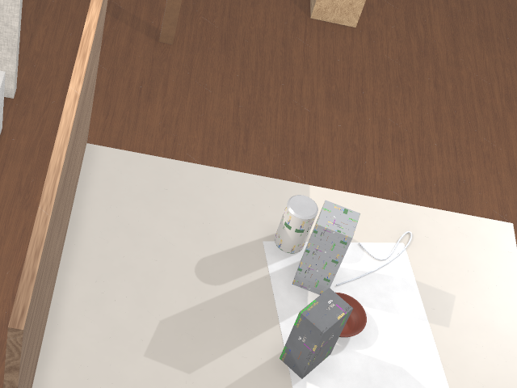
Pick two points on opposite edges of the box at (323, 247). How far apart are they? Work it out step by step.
True size: about 7.5 cm
Edges: (309, 241), (344, 256)
Size in the image = sqrt((344 - 309)^2 + (256 - 241)^2) = 38 px
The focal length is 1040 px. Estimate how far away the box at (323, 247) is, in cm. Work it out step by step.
Depth = focal length * true size / size in the image = 1040 * 7.5 / 38 = 205.3 cm
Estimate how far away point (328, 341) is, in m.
1.97
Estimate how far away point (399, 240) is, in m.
2.30
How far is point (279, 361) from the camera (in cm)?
202.1
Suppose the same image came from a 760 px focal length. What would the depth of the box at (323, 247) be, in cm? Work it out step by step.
Depth = focal length * true size / size in the image = 760 * 7.5 / 38 = 150.0 cm
